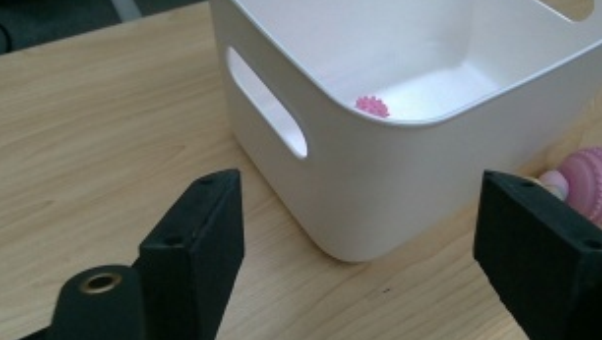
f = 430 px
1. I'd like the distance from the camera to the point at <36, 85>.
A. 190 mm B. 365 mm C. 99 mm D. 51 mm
B. 365 mm
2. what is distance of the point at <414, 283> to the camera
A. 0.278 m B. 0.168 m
A. 0.278 m
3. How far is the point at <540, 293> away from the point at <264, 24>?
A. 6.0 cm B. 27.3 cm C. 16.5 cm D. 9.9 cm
B. 27.3 cm
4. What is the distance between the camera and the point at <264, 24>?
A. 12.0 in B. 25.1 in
A. 12.0 in
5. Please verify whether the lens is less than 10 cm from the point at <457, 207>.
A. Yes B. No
B. No
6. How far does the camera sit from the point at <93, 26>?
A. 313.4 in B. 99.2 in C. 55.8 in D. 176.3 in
C. 55.8 in
